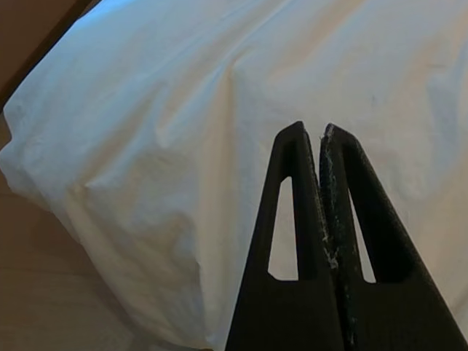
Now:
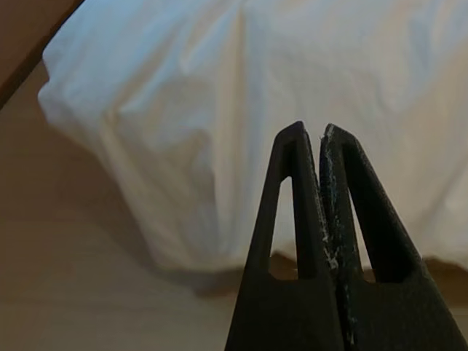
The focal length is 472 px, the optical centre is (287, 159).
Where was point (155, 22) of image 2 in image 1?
[128, 82]
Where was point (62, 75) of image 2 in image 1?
[24, 137]
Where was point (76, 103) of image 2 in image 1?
[38, 173]
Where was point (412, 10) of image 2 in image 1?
[434, 73]
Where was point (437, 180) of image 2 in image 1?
[463, 275]
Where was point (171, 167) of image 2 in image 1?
[149, 247]
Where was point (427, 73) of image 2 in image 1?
[454, 152]
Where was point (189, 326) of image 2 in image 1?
out of view
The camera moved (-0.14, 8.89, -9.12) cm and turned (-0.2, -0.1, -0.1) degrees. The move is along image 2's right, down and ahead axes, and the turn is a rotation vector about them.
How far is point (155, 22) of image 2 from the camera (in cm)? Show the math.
In image 1: (128, 82)
Lens distortion: small
Corrected for the turn = (128, 82) rotated by (0.2, 0.1, 0.1) degrees = (129, 80)
Shift in y = 80 - 22 = 58 px
Pixels from centre = 80 - 159 = -79 px
Depth = (focal length · move down - pixels from centre · move ahead) / shift = (472 · 8.89 - (-79) · (-9.12)) / 58 = (4196.08 - 720.48) / 58 = 3475.6 / 58 = 59.9 cm
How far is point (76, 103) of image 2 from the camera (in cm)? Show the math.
In image 1: (38, 173)
Lens distortion: small
Corrected for the turn = (38, 173) rotated by (0.2, 0.1, 0.1) degrees = (39, 171)
Shift in y = 171 - 103 = 68 px
Pixels from centre = 171 - 159 = 12 px
Depth = (focal length · move down - pixels from centre · move ahead) / shift = (472 · 8.89 - 12 · (-9.12)) / 68 = (4196.08 - (-109.44)) / 68 = 4305.52 / 68 = 63.3 cm
